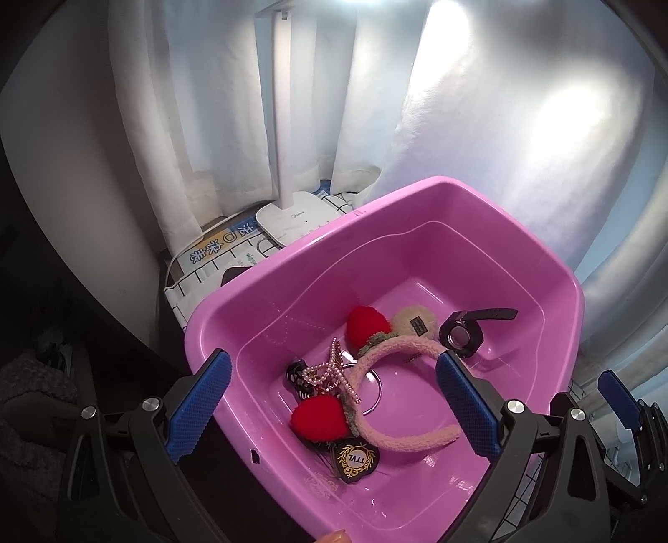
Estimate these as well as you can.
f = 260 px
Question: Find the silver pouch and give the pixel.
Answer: Not found

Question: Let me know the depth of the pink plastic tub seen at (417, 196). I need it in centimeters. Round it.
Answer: 27

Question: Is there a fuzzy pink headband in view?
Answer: Yes

